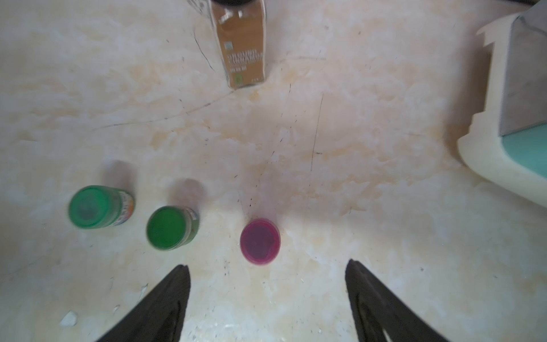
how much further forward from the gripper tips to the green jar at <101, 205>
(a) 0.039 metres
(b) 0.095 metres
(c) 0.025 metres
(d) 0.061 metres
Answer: (d) 0.061 metres
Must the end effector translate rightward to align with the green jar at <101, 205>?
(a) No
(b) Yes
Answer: (a) No
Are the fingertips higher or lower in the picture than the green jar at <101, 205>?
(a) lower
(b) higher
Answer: (a) lower
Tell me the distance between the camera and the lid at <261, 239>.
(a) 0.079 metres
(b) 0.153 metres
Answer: (b) 0.153 metres
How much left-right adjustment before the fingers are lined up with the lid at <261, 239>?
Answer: Left: 0.006 metres.
